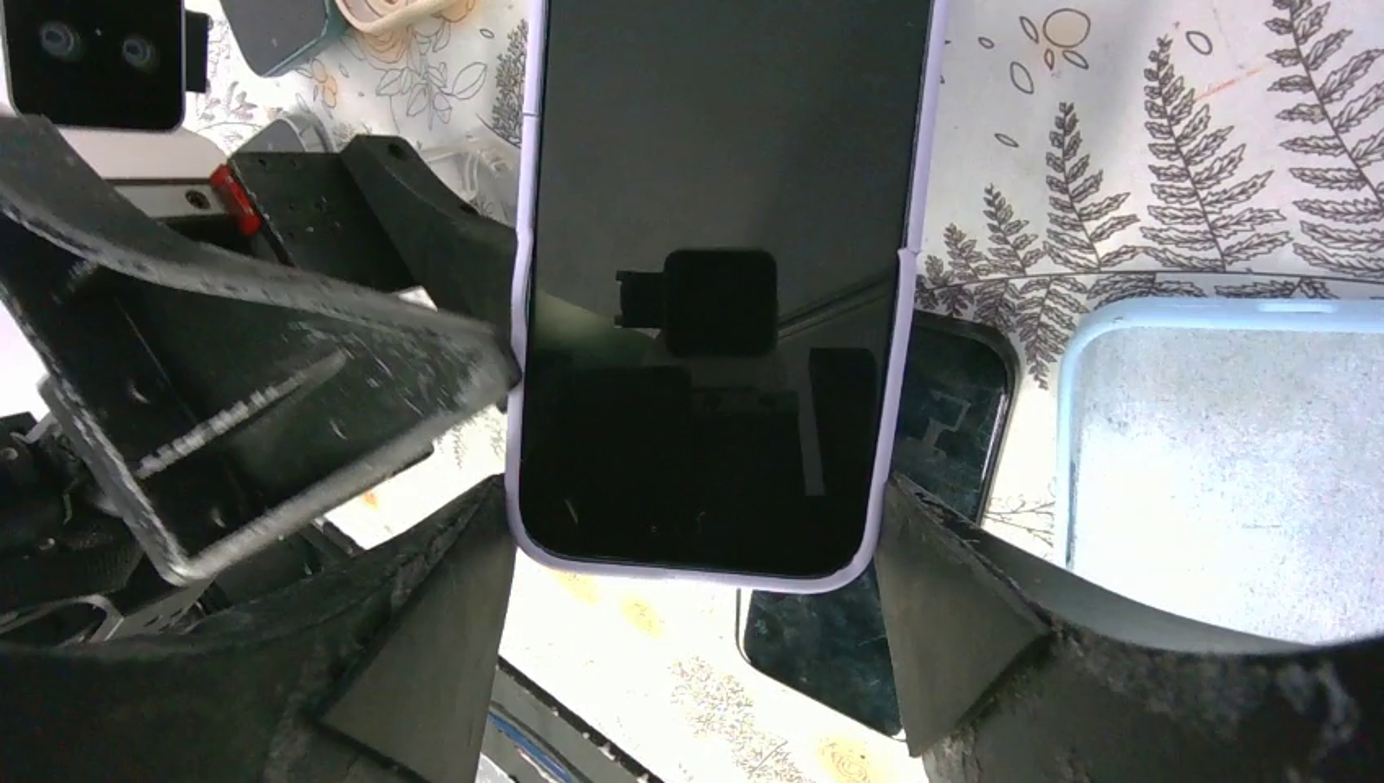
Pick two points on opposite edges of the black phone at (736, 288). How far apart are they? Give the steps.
True span ≈ 7.1 cm
Edges: (517, 276), (911, 299)
Span in pixels = √((911 − 517)² + (299 − 276)²) = 395 px
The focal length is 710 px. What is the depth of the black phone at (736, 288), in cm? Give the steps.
Distance from the camera = focal length × true span ÷ span in pixels = 710 × 7.1 ÷ 395 = 12.8 cm
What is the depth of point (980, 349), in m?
0.164
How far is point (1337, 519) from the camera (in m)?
0.140
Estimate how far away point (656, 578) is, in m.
0.146
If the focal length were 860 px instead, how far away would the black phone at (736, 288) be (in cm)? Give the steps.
Distance from the camera = focal length × true span ÷ span in pixels = 860 × 7.1 ÷ 395 = 15.5 cm
